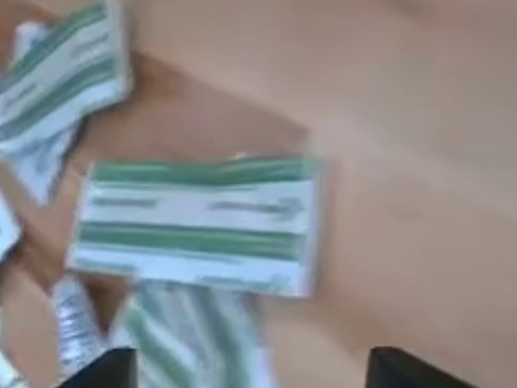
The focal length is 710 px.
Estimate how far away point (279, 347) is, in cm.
18.0
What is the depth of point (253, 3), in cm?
18.8
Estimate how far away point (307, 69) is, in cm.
17.6
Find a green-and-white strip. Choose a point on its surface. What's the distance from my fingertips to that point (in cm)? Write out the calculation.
Where the fingertips would meet: at (262, 373), depth ≈ 10.9 cm
Green-and-white strip: at (200, 224), depth ≈ 19.7 cm
Forward = object depth − fingertip depth = 19.7 − 10.9 = 8.8 cm
Right of the fingertips ≈ -0.9 cm
Down from the fingertips ≈ -2.6 cm
Distance = √(forward² + right² + down²) = √(8.8² + (-0.9)² + (-2.6)²) = 9.2 cm
